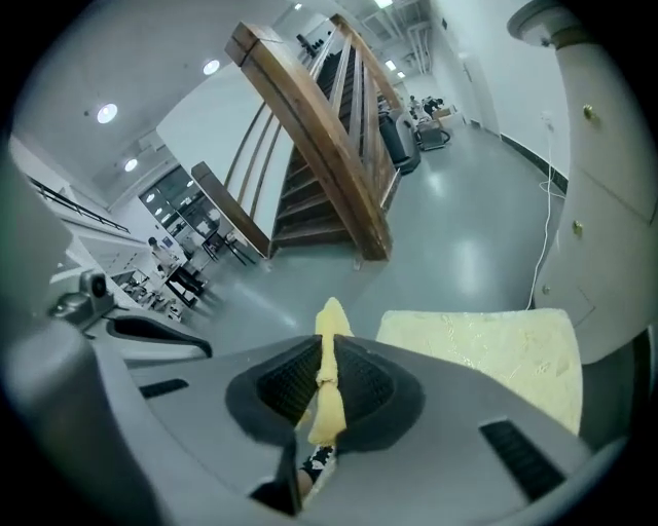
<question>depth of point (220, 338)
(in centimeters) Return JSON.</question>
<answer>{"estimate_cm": 120.1}</answer>
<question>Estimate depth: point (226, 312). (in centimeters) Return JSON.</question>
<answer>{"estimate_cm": 148.2}</answer>
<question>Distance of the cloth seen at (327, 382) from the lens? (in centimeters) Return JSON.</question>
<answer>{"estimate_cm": 9.0}</answer>
